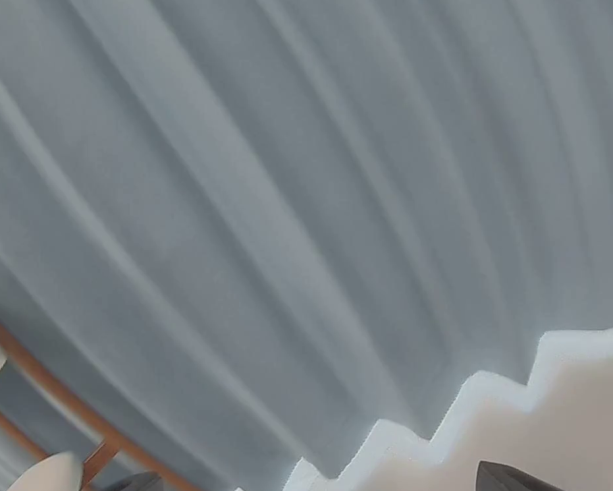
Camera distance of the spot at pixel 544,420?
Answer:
Roughly 437 mm.
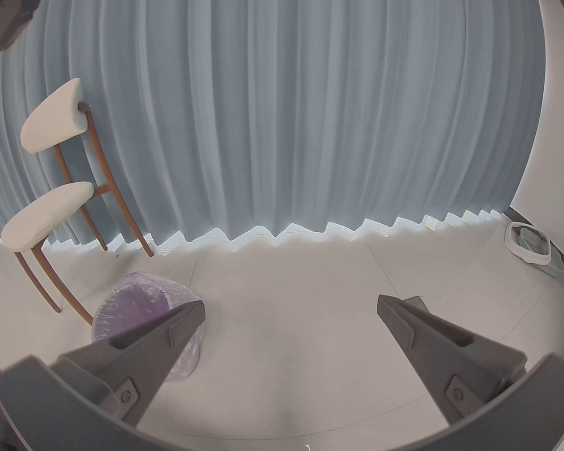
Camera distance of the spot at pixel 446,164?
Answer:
Roughly 668 mm.
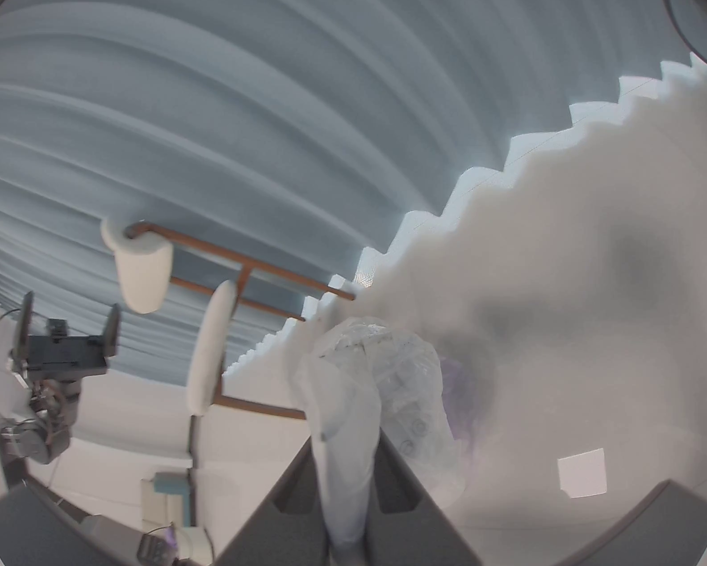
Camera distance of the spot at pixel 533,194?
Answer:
Roughly 432 mm.
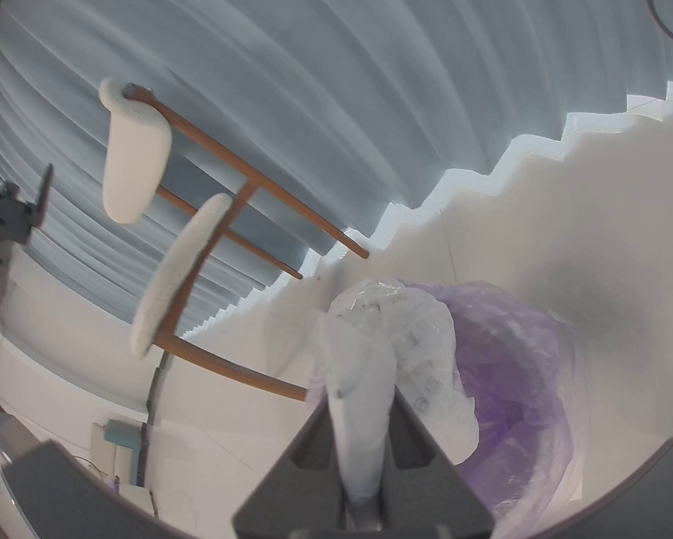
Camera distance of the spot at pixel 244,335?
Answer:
Roughly 1048 mm.
